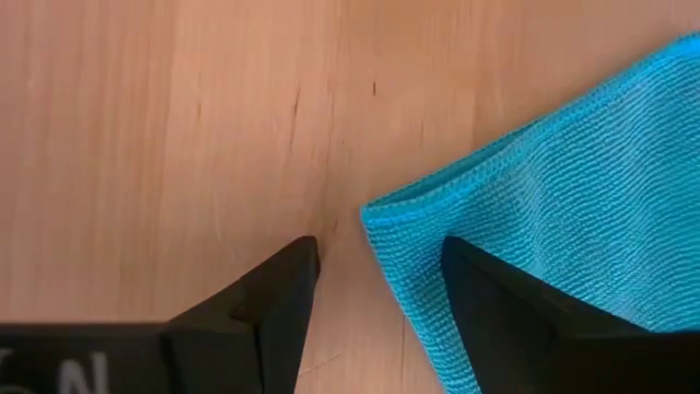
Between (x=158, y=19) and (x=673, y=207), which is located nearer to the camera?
(x=158, y=19)

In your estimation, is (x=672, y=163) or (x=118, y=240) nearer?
(x=118, y=240)

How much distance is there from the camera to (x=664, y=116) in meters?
0.117

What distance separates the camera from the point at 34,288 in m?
0.090

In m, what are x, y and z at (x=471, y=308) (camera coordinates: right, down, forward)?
(0.031, 0.028, 0.088)

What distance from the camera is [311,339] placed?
0.103 meters

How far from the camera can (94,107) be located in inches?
3.63

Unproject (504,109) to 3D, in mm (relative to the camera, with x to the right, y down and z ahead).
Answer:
(50, -28, 114)

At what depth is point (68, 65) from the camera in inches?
3.58

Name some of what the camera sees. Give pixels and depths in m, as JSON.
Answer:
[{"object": "teal towel", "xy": [569, 208], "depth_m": 0.113}]

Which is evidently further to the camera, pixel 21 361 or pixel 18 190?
pixel 18 190

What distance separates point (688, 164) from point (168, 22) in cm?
16.8

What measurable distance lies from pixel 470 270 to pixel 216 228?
6.8 centimetres

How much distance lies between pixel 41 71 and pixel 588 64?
0.536ft

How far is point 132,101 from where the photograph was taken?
94 millimetres

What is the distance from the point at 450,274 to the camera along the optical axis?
0.329 feet

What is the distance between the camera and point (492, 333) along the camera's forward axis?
7.8 centimetres

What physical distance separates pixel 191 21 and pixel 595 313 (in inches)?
4.57
